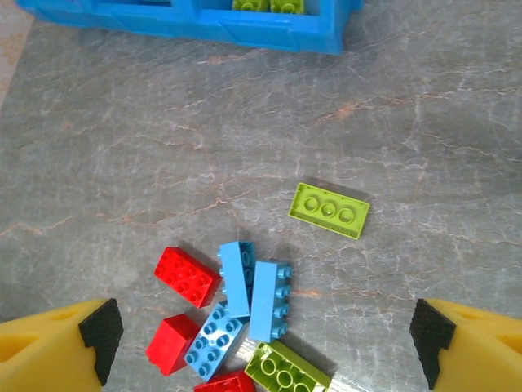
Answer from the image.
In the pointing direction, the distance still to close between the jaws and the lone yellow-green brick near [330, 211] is 0.175m.
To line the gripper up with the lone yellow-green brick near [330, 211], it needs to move 0.057m right.
